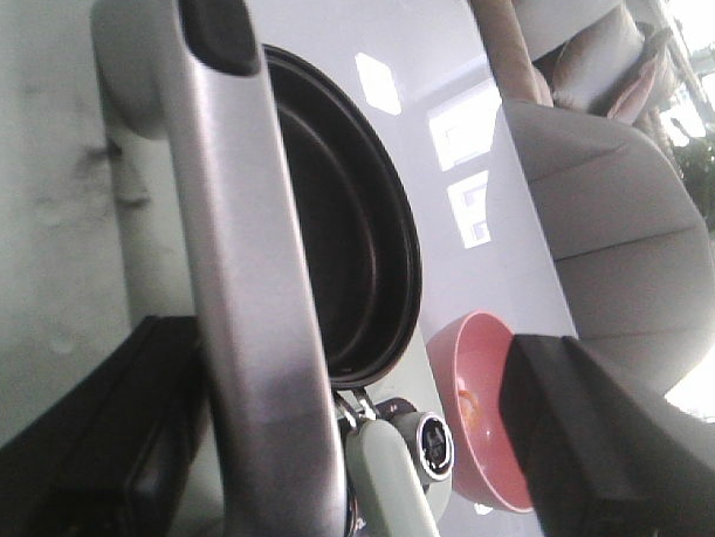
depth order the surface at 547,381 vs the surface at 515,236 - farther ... surface at 515,236
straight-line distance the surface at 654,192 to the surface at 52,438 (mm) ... 897
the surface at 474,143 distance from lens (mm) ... 615
